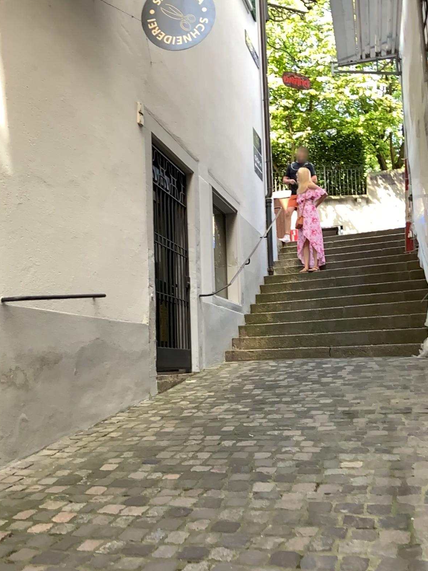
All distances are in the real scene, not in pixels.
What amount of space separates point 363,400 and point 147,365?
5.93 feet

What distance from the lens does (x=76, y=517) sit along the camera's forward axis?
2156 mm

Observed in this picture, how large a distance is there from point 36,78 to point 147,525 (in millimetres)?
2711

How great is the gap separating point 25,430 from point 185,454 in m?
0.91

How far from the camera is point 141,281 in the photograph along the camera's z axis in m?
4.68

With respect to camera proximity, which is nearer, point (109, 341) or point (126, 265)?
point (109, 341)

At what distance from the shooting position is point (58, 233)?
363 centimetres

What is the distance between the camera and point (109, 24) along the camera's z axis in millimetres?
4504

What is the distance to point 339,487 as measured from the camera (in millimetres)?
2227

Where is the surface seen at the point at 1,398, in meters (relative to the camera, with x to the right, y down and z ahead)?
(-1.10, 0.58, 2.98)

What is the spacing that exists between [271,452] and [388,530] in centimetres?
105

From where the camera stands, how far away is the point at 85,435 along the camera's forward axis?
3.46 metres

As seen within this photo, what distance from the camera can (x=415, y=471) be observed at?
7.65ft

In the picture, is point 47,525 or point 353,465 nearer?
point 47,525

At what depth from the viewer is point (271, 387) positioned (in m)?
4.62

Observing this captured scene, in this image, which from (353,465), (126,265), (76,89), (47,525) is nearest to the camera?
(47,525)

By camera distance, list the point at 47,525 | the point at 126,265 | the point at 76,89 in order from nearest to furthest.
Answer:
the point at 47,525 < the point at 76,89 < the point at 126,265

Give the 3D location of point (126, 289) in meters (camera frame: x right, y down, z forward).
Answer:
(-0.67, 0.03, 4.40)

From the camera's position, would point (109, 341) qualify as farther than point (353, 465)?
Yes

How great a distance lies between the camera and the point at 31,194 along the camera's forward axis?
338 cm

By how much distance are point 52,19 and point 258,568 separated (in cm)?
350

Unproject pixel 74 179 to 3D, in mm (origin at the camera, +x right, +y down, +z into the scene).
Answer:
(-924, -704, 3859)

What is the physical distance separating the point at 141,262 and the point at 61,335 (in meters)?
1.29
